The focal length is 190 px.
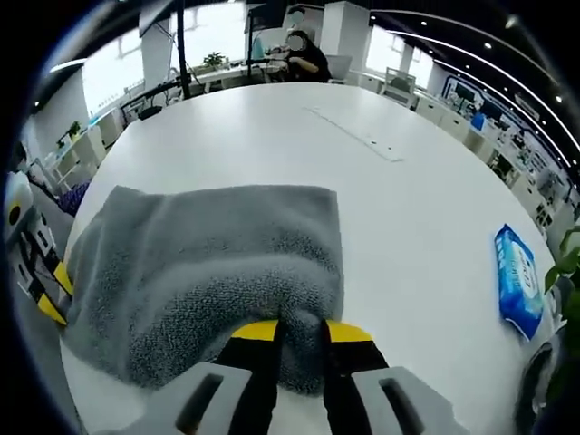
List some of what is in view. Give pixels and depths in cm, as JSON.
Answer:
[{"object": "table", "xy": [272, 126], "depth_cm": 32.3}, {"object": "towel", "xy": [217, 263], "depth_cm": 12.3}]

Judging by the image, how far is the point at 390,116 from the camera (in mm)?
470

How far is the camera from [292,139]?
0.291 m

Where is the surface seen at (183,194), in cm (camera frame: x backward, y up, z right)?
(-16.8, 3.9, -11.8)

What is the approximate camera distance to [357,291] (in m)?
0.145

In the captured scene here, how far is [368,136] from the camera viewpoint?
0.331 meters

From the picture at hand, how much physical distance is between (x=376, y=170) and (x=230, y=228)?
0.712 ft

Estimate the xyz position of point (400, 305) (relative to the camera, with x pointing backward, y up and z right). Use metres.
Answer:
(-0.137, -0.062, 0.086)

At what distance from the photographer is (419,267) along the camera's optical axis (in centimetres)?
16.0

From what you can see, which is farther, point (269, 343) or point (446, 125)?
point (446, 125)

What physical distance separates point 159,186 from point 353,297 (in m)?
0.269

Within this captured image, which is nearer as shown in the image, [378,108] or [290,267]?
[290,267]

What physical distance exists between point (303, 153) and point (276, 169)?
0.189 feet

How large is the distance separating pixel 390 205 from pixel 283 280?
165mm

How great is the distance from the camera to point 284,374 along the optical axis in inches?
3.59

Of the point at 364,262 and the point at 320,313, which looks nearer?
the point at 320,313

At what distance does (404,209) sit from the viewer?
208 mm

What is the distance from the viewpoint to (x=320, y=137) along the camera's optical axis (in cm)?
30.3
